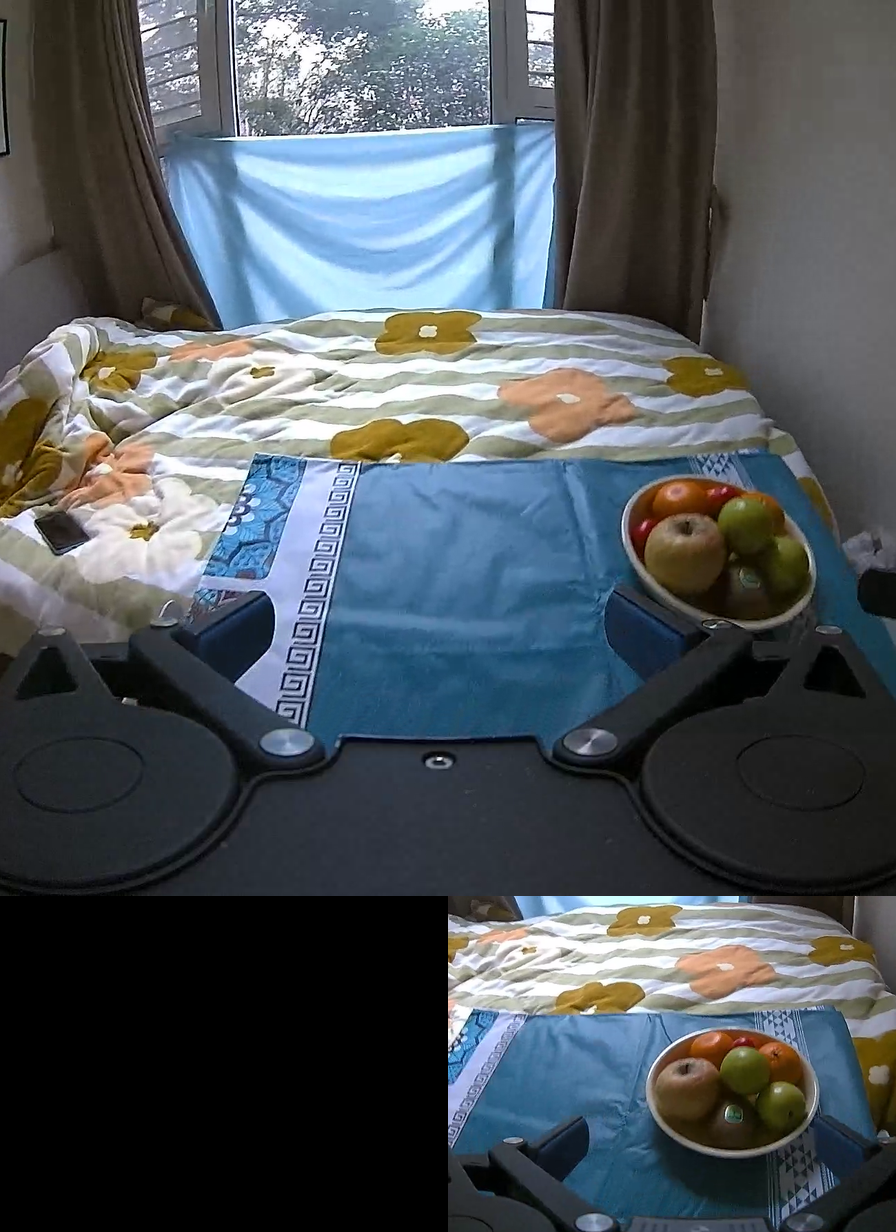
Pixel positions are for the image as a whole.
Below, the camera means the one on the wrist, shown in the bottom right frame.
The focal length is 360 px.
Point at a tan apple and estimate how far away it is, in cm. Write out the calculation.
Pixel: (686, 1087)
Endpoints: (654, 1099), (720, 1083)
Size in pixels = sqrt((720 - 654)^2 + (1099 - 1083)^2) = 68 px
Actual size: about 7.4 cm
Distance from the camera = focal length * actual size / size in pixels = 360 * 7.4 / 68 = 39.2 cm
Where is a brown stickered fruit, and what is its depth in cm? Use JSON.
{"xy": [732, 1121], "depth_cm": 35.9}
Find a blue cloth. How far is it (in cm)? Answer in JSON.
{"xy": [578, 1065], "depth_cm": 49.0}
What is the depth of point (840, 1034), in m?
0.51
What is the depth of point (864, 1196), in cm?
6.5
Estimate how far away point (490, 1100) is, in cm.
43.8
